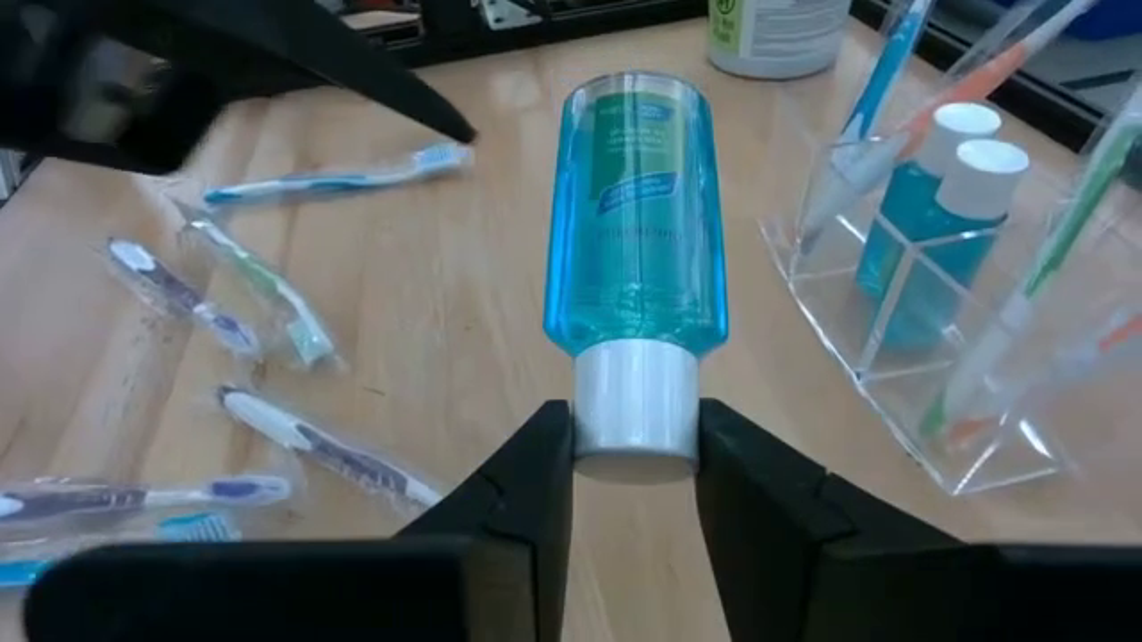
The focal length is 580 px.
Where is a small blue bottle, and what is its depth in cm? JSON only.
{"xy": [636, 318], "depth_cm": 10.1}
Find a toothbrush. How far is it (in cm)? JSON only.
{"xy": [441, 159], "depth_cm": 39.7}
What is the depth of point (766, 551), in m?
0.07
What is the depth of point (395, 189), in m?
0.40
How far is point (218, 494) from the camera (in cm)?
22.4
